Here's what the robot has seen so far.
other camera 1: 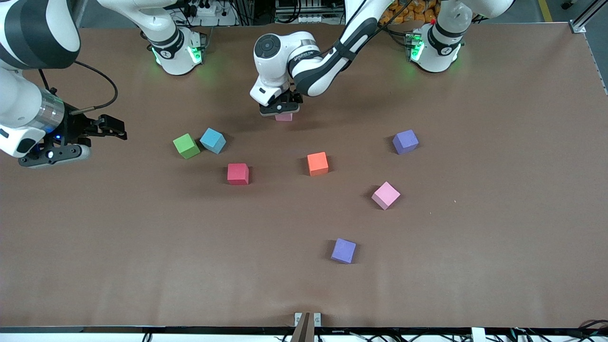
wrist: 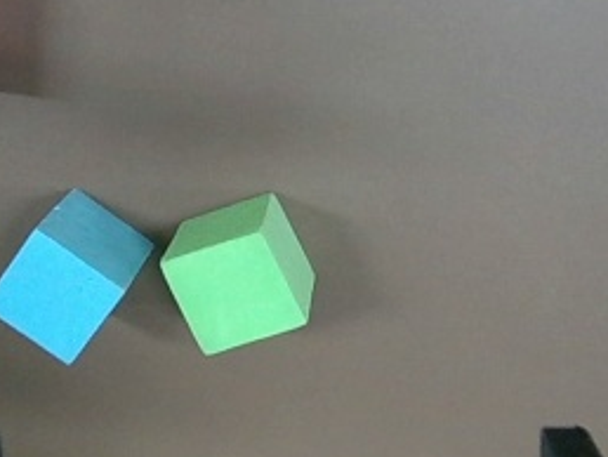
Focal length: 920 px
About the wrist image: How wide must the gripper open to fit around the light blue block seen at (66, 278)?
around 2.3 in
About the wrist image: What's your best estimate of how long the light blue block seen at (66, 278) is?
around 3.2 in
